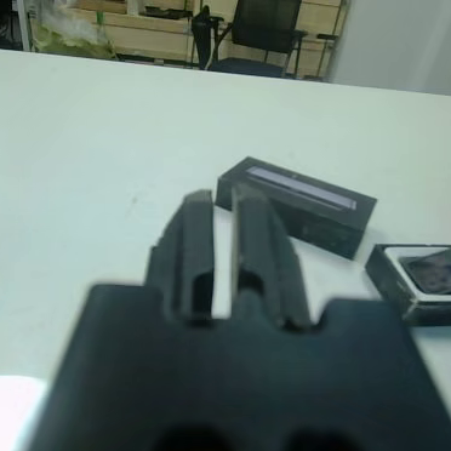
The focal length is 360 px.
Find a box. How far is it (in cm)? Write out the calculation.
Pixel: (323, 213)
Opposite edges: (223, 174), (364, 230)
Size in pixels = √((364 - 223)² + (230 - 174)²) = 152 px
Actual size ≈ 10.9 cm
Distance = focal length × actual size / size in pixels = 360 × 10.9 / 152 = 25.8 cm
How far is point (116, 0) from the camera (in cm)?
265.0
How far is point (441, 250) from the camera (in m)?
0.23
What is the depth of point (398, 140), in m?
0.47
